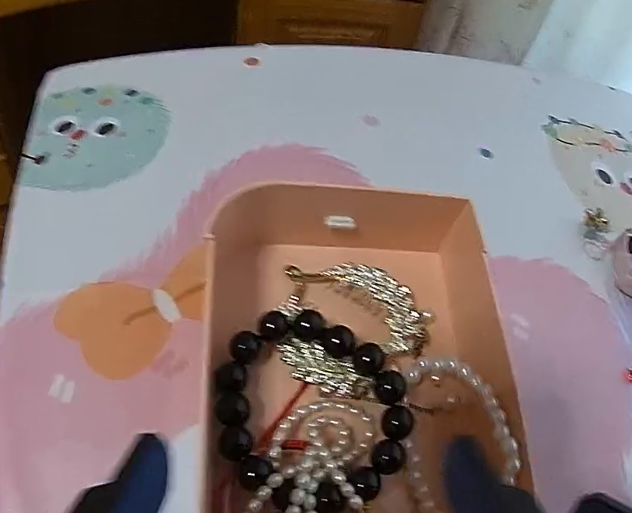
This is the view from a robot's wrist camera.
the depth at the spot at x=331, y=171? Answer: 30.5 cm
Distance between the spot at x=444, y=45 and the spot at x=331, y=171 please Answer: 64.6 cm
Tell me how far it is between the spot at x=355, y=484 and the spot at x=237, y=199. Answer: 13.4 cm
